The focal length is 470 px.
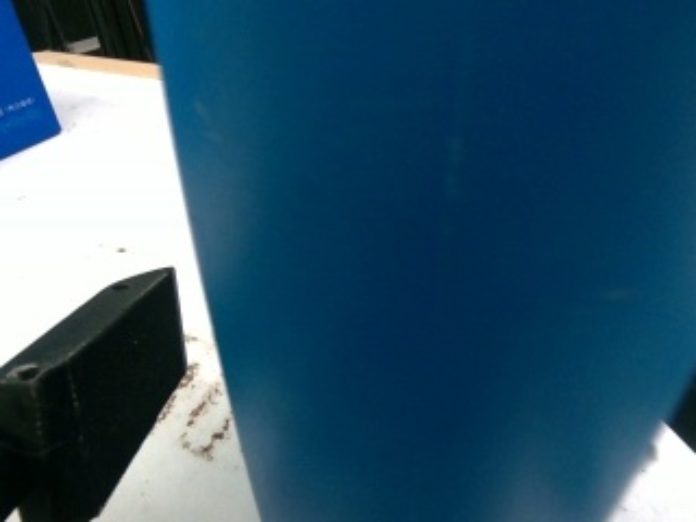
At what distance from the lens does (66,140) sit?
0.336m

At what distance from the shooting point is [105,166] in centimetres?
30.1

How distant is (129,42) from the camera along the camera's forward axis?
1.555 metres

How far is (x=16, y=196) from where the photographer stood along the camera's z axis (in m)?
0.273

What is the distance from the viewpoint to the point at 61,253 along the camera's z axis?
9.00 inches

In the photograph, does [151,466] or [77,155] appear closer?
[151,466]

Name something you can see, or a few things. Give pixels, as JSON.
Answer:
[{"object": "bottle", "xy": [481, 262]}]

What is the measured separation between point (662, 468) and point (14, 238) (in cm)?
29.0

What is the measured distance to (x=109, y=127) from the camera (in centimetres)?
35.0

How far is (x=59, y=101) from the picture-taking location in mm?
400

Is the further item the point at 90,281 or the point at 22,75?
the point at 22,75

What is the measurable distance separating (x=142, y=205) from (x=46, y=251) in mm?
52

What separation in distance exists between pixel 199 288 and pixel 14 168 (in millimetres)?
190

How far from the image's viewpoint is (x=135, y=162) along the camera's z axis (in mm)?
303

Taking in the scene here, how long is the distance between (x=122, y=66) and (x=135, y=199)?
30.9cm

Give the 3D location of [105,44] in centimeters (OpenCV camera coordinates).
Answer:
(-82.3, -73.6, 160.3)

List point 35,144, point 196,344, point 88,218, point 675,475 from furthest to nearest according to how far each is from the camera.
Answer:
point 35,144 → point 88,218 → point 196,344 → point 675,475

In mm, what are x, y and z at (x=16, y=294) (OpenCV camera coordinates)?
(-144, 15, 205)
